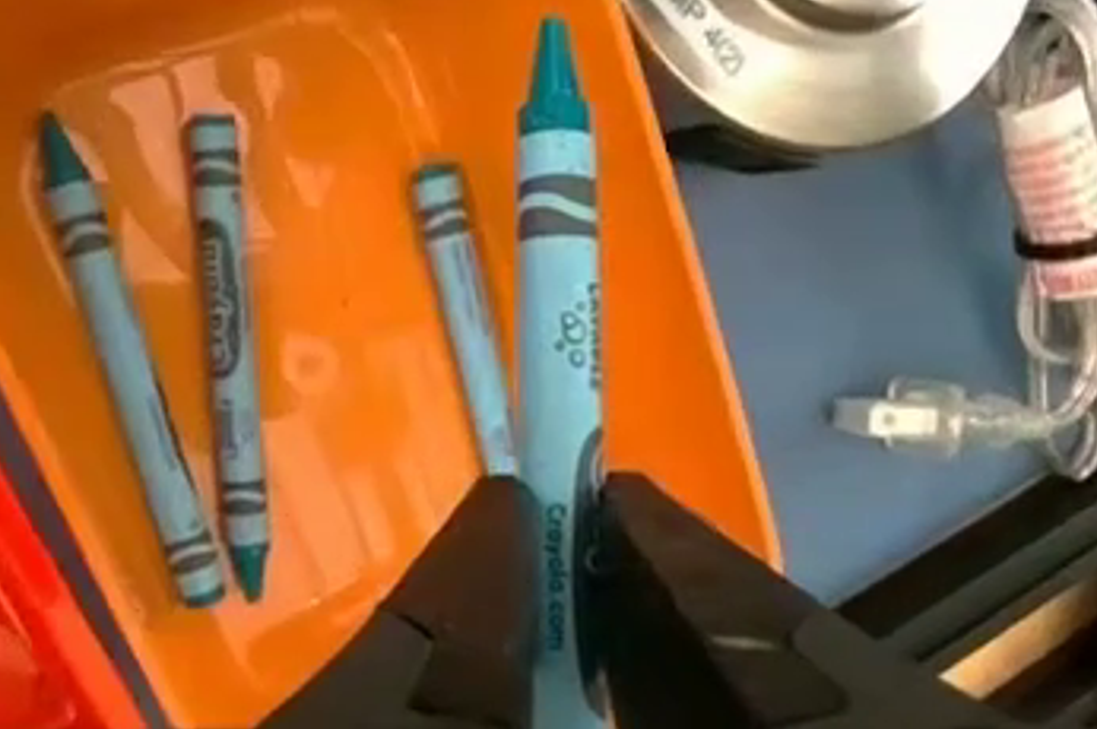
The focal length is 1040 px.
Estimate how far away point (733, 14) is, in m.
0.194
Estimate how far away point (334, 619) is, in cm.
21.1
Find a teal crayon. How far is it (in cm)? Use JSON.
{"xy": [71, 198], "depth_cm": 17.7}
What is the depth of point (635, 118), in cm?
16.0
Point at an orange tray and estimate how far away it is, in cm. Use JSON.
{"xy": [340, 17], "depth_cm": 19.4}
